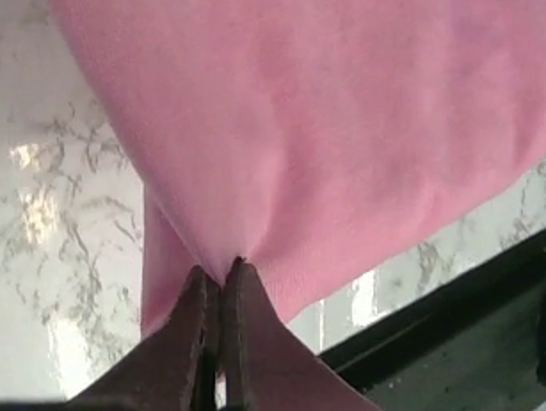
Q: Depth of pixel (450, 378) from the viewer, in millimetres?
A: Somewhere near 402 mm.
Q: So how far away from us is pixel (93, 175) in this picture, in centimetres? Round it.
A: The depth is 21 cm.
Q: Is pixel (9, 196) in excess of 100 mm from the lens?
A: yes
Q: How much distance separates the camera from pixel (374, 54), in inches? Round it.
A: Close to 8 in.
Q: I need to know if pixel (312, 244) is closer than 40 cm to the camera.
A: yes
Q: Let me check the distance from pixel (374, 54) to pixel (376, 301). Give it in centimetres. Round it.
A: About 16 cm, straight-line.
